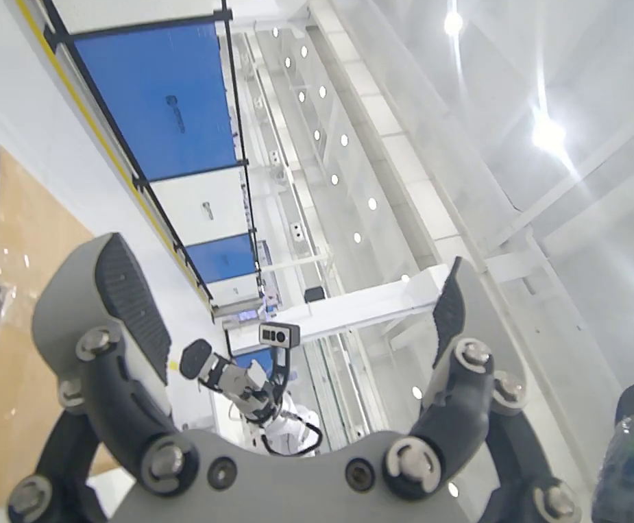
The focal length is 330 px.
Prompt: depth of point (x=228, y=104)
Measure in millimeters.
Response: 2635 mm

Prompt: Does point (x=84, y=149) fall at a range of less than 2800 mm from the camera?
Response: yep

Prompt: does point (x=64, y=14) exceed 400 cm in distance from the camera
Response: nope

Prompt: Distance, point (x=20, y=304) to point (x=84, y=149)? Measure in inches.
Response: 97.1 in

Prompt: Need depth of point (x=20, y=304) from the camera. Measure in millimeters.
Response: 209 mm

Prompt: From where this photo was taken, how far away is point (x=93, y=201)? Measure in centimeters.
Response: 209.2 cm

